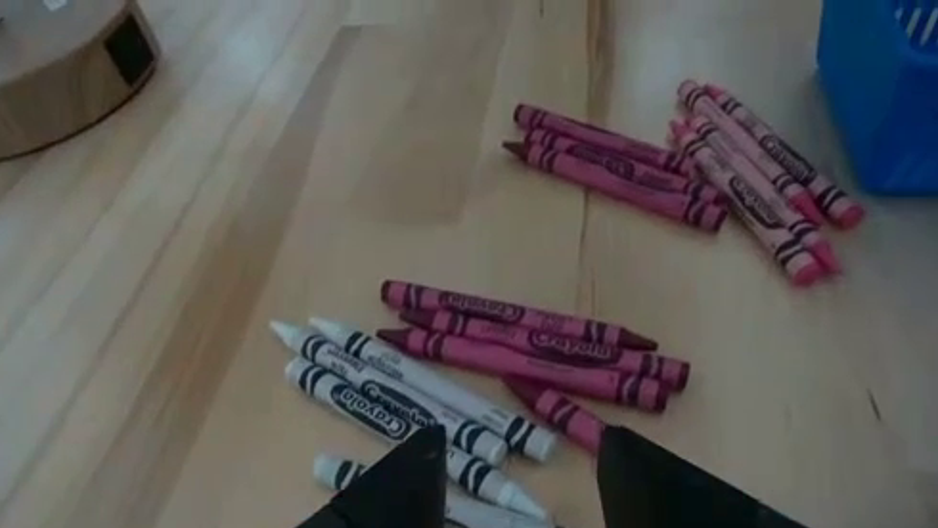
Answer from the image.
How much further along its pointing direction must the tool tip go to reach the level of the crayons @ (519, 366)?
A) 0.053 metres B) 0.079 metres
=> B)
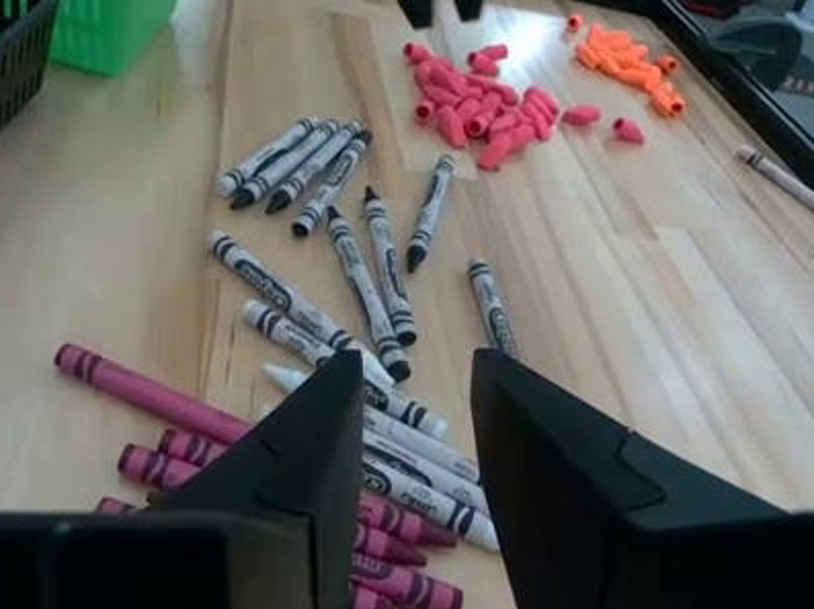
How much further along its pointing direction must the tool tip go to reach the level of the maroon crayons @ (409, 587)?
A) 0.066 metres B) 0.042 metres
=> B)
